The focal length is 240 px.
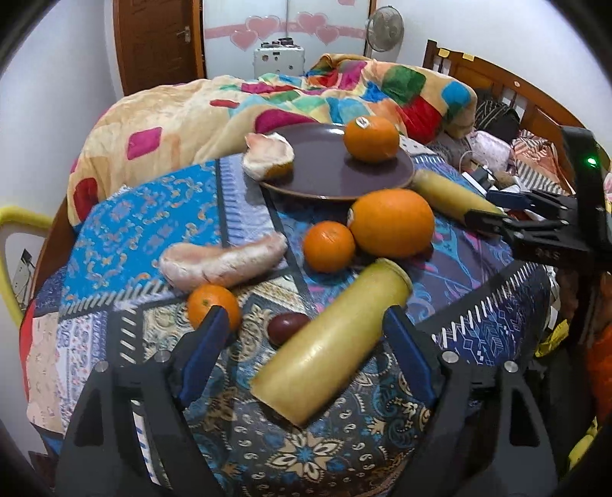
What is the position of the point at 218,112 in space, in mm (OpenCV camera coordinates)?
(-205, -312, 458)

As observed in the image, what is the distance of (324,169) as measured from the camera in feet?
0.82

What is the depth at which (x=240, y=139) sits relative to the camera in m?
0.41

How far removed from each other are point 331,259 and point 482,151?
3.161 feet

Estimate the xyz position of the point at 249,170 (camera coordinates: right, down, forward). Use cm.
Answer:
(-5.1, -6.8, 19.8)

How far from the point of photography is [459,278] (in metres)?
0.16

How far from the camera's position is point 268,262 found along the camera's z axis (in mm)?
159

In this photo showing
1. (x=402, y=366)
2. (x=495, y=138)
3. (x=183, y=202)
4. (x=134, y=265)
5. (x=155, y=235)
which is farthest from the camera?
(x=495, y=138)

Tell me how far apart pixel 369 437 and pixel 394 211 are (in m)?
0.14

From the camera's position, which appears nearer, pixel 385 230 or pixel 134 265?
pixel 385 230

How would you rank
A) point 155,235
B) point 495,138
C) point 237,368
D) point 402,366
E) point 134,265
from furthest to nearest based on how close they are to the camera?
point 495,138
point 155,235
point 134,265
point 237,368
point 402,366

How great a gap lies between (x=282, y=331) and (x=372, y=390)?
63 mm

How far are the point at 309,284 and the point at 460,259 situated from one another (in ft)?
0.45

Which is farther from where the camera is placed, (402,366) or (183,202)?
(183,202)

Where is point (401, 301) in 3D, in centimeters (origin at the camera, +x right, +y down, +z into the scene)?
(5.5, 3.2, 12.6)

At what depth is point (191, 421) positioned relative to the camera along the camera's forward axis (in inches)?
3.71

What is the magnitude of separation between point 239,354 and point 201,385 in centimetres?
5.9

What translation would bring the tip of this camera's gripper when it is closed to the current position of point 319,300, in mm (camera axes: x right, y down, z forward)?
(9, 1, 23)

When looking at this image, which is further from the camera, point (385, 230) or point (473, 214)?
point (473, 214)

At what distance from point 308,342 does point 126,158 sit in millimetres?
548

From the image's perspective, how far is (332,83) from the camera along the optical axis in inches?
33.41

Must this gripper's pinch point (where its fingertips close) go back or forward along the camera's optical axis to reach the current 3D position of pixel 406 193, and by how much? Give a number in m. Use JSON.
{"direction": "forward", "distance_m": 0.021}

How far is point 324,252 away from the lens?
0.15 metres

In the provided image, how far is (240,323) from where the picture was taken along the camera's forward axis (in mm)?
141

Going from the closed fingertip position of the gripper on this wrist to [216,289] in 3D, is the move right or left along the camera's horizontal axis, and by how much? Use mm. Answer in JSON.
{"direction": "left", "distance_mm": 54}

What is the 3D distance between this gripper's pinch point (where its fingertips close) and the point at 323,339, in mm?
28

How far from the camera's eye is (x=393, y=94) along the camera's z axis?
610mm
